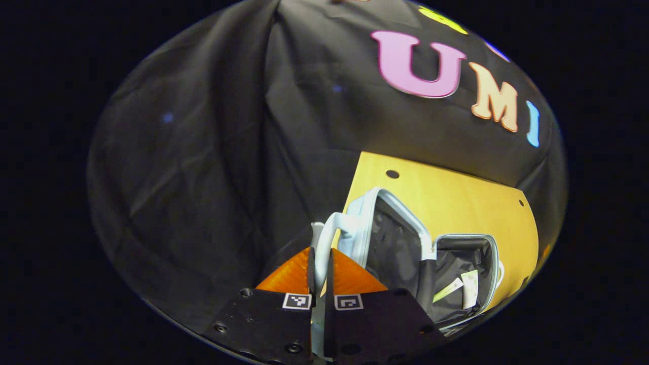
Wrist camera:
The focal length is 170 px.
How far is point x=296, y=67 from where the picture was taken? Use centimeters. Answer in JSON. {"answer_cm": 43.2}
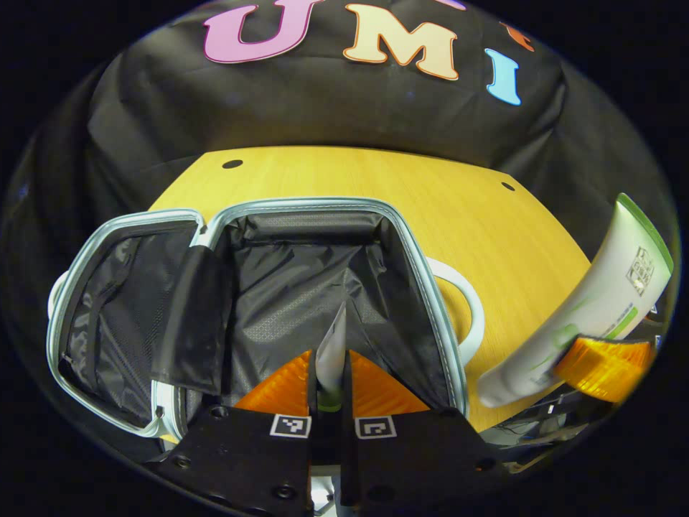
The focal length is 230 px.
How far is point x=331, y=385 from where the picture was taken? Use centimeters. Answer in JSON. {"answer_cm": 10.5}
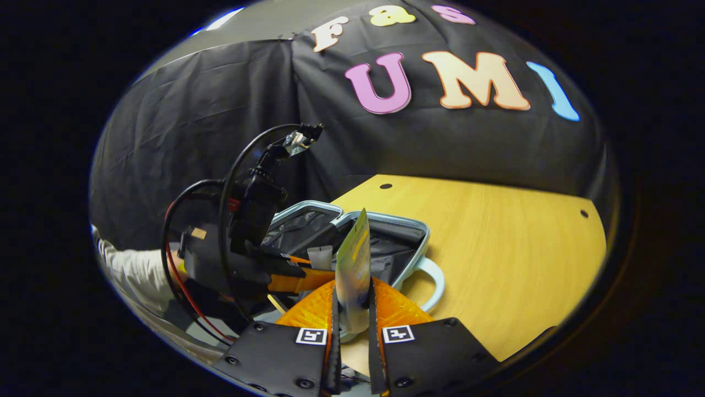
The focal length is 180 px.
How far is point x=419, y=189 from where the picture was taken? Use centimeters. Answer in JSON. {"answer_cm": 69.6}
